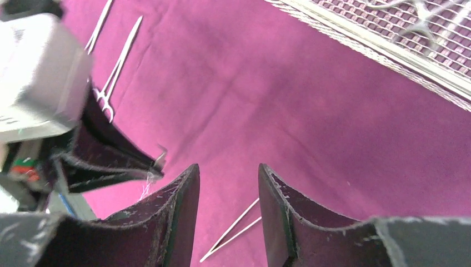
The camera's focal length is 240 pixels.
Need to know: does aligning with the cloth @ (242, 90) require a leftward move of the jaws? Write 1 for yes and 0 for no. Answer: 0
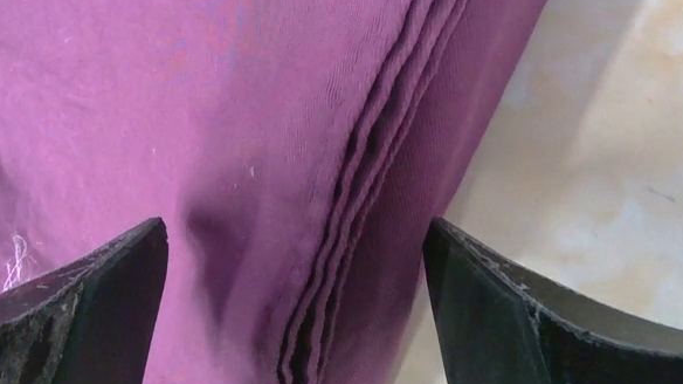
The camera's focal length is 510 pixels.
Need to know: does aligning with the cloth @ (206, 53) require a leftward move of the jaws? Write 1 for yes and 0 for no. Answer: 1
